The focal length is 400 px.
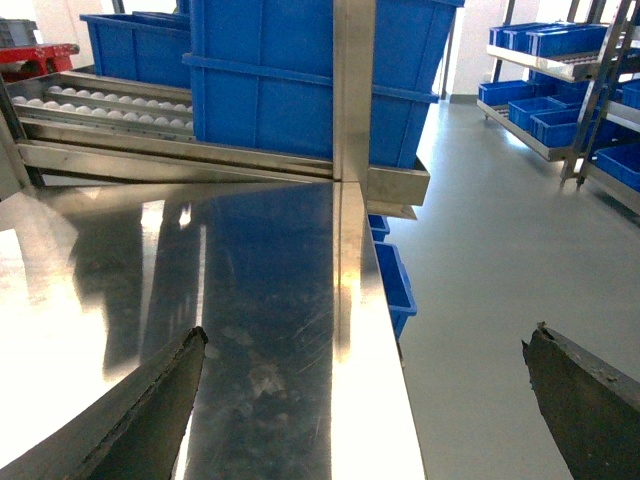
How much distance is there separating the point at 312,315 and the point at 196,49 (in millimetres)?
573

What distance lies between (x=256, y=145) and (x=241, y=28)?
0.693 feet

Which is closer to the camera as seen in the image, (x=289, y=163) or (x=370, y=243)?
(x=370, y=243)

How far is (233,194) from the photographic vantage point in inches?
27.76

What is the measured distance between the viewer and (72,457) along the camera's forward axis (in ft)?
0.208

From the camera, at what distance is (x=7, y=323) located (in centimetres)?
40.9

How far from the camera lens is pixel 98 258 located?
520mm

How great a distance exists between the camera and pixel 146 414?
7.8cm

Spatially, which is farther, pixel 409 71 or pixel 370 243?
pixel 409 71

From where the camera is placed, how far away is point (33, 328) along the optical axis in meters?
0.404

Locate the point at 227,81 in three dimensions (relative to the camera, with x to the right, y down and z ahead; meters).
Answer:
(-0.188, -0.316, 0.751)

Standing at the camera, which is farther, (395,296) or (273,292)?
(395,296)

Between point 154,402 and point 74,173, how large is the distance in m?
0.833

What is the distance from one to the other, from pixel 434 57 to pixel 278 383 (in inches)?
24.98

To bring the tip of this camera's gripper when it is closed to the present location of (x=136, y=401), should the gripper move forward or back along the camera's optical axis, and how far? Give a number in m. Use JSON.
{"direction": "back", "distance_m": 0.026}

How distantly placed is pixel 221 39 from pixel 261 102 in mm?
126

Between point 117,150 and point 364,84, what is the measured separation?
19.13 inches

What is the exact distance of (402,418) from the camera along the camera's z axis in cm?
31.7

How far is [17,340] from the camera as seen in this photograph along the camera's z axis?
38.8 centimetres

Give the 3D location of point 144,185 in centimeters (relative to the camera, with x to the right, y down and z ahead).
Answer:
(-33.8, -11.8, 73.9)

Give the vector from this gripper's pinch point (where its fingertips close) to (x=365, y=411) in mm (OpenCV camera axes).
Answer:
(22, 108, 222)

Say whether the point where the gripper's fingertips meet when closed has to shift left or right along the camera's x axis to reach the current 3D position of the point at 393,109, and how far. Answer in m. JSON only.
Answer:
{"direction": "right", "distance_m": 0.117}

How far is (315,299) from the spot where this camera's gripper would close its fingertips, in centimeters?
35.2

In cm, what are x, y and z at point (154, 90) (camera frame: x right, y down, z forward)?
(-49.0, -45.0, 112.8)

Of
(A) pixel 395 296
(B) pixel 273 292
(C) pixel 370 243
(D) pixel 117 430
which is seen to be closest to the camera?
(D) pixel 117 430

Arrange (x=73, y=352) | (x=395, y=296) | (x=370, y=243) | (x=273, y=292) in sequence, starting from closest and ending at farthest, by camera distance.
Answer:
(x=73, y=352) < (x=273, y=292) < (x=370, y=243) < (x=395, y=296)

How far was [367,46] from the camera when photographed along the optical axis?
628mm
